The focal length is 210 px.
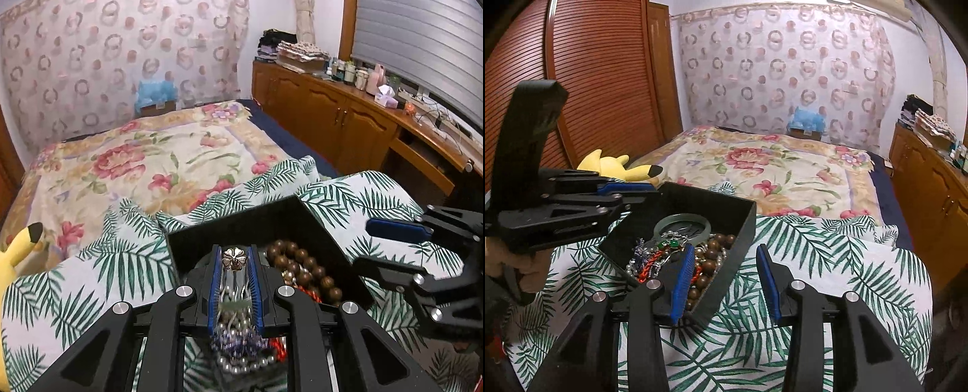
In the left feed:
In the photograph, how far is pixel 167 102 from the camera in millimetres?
1525

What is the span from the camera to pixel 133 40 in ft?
3.843

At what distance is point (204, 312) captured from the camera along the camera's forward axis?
70 millimetres

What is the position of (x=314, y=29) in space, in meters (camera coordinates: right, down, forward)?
(0.695, -1.565, 1.403)

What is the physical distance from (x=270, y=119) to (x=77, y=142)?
45.26 inches

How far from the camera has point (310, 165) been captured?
0.745 metres

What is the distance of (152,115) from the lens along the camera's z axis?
1.444 meters

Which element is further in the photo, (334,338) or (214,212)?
(214,212)

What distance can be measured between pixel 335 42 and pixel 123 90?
1.874 metres

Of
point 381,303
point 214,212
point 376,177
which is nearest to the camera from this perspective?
point 381,303

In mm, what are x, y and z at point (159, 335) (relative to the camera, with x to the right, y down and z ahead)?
(-26, 46, 53)

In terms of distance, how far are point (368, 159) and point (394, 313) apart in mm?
1192

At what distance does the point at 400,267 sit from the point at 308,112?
5.129 feet

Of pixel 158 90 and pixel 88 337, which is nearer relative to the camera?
pixel 88 337

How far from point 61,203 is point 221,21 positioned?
5.977 feet

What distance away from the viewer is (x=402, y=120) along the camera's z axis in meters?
0.829

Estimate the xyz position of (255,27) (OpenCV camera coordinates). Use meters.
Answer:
(0.150, -1.627, 1.527)

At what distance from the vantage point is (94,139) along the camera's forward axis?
3.064ft

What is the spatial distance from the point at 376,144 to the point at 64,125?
2372 millimetres

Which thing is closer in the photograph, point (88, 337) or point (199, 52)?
point (88, 337)

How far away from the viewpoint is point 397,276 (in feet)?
0.323

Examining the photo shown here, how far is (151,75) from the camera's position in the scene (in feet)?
4.792

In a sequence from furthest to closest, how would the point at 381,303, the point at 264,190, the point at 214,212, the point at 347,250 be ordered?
1. the point at 264,190
2. the point at 214,212
3. the point at 347,250
4. the point at 381,303
